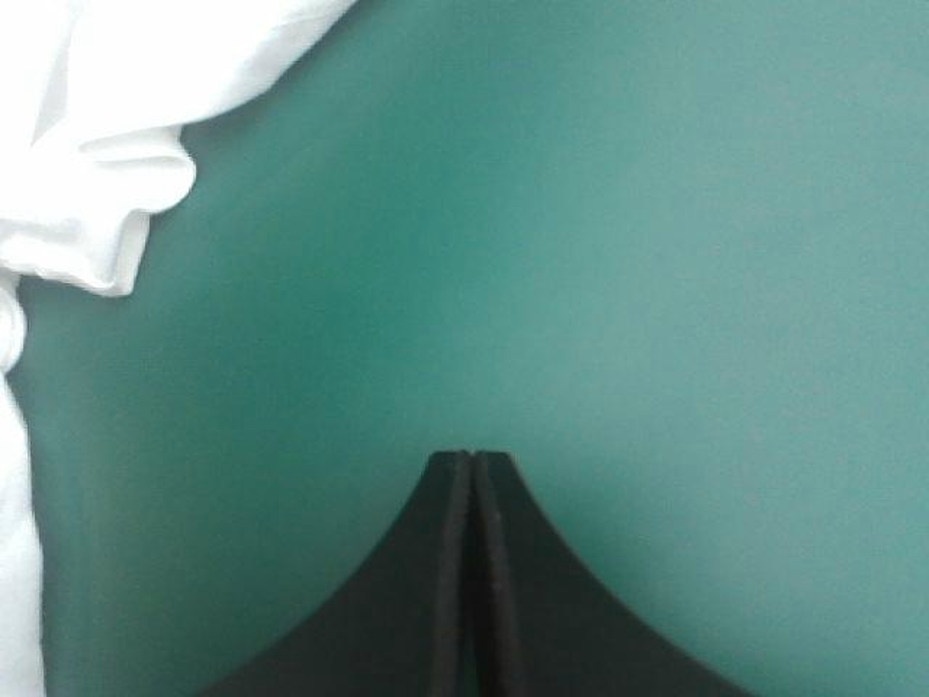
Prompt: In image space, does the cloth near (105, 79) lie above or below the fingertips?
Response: In the frame, the cloth near (105, 79) is above the fingertips.

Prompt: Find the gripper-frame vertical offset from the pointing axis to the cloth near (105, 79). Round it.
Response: It's 0.07 m up.

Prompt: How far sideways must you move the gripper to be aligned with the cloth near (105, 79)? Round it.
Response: I'd say 0.08 m left.

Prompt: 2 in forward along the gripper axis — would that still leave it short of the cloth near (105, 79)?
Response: Yes

